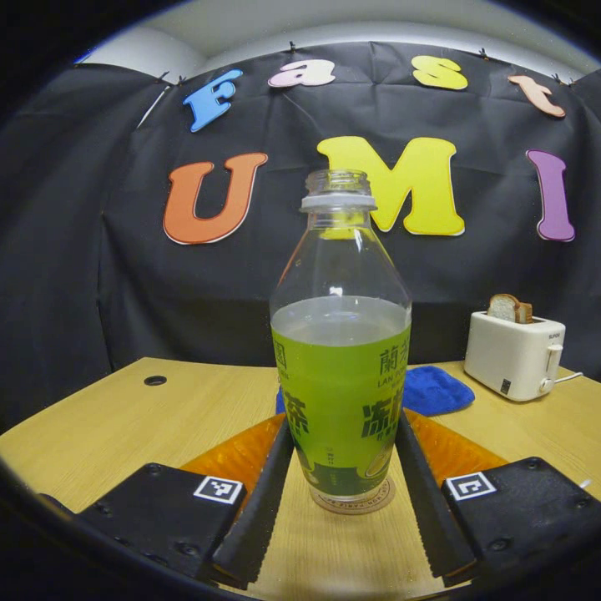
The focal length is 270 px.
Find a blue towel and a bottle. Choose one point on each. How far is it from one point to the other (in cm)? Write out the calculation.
Blue towel: at (438, 395), depth ≈ 40.3 cm
Bottle: at (338, 299), depth ≈ 9.0 cm
Difference across the image ≈ 23.9 cm
Depth difference = 40.3 − 9.0 = 31.3 cm
Distance = √(difference across the image² + depth difference²) = √(23.9² + 31.3²) = 39.4 cm
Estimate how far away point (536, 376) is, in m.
0.340
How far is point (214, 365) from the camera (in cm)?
55.3
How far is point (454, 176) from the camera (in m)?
0.522
